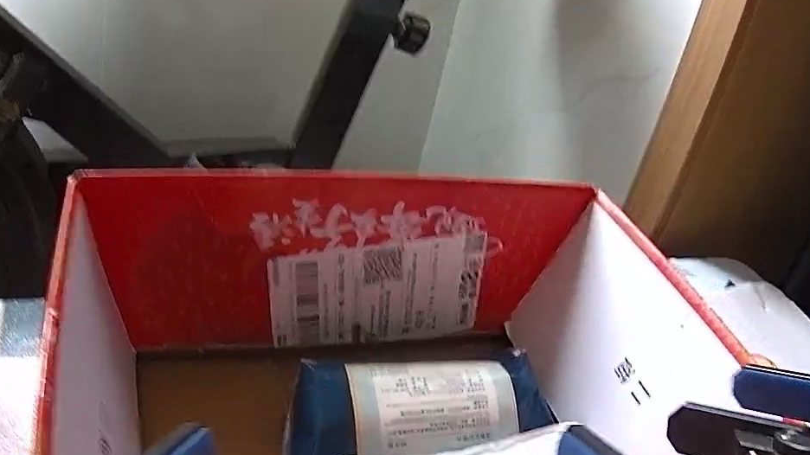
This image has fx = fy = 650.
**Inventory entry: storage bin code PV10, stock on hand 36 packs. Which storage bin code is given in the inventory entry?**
The storage bin code is PV10.

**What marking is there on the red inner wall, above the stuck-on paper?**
There is pale, handwritten-looking writing scrawled across the red surface.

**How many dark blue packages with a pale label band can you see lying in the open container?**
One

**So how far away from us is the thing at (64, 85) in this picture (millimeters)? Format: JSON**
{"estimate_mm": 676}

**I'm about to grab the white label at (437, 399). How wide is it (millimeters)? Format: JSON**
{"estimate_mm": 50}

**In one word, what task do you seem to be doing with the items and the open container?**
Packing

**Distance of the wooden panel at (783, 1) from the lens (millimeters)? Format: JSON**
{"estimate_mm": 506}

